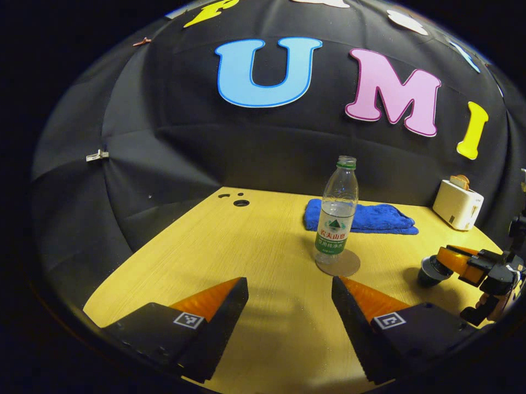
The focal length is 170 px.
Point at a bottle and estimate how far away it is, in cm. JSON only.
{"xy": [341, 195], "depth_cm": 26.9}
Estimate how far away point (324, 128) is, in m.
0.482
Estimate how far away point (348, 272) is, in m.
0.304
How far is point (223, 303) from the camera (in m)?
0.095
